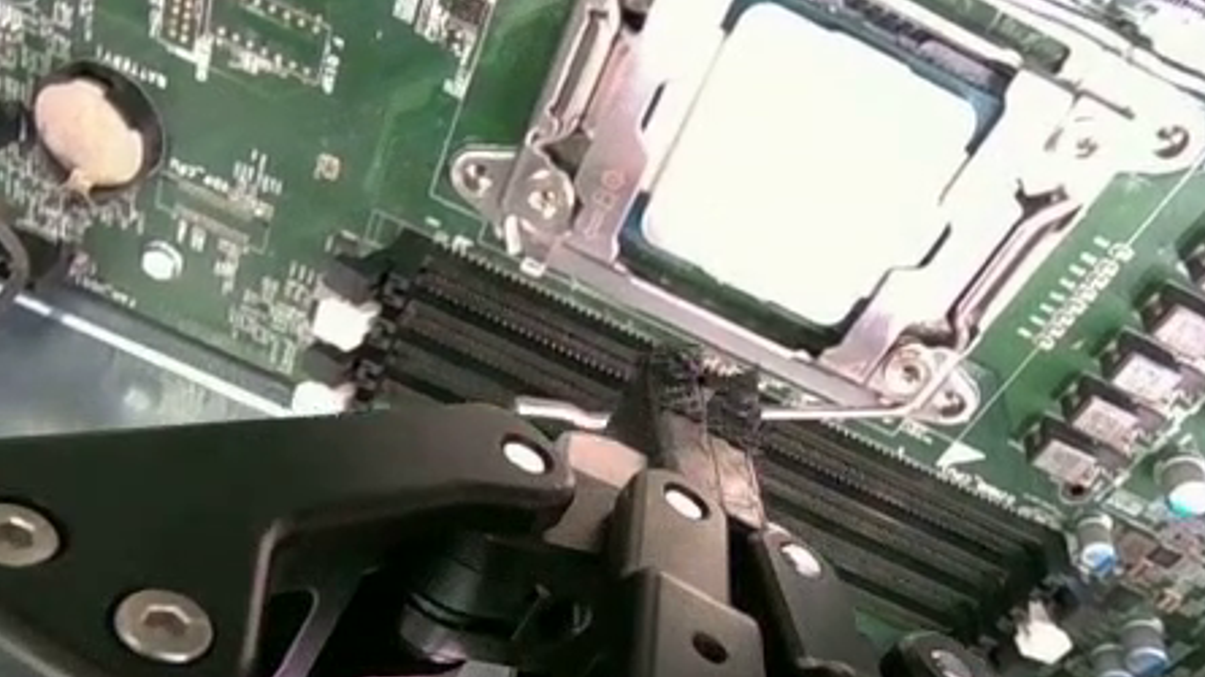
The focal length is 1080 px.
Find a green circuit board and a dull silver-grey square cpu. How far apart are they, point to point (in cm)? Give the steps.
Green circuit board: at (242, 20), depth ≈ 17.5 cm
Dull silver-grey square cpu: at (827, 128), depth ≈ 16.1 cm
Difference across the image ≈ 9.5 cm
Depth difference = 17.5 − 16.1 = 1.4 cm
Straight-line distance = √(difference across the image² + depth difference²) = √(9.5² + 1.4²) = 9.6 cm
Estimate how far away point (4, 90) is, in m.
0.193
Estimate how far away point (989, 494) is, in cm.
20.9
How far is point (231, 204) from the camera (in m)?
0.199
